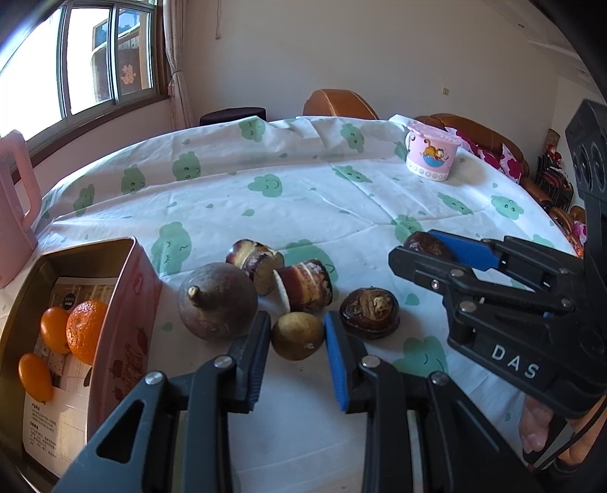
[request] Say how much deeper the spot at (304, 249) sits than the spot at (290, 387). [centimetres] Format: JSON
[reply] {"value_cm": 8.2}
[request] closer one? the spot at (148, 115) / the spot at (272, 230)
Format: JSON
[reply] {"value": "spot at (272, 230)"}
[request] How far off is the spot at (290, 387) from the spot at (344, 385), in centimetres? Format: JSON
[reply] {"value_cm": 5.9}
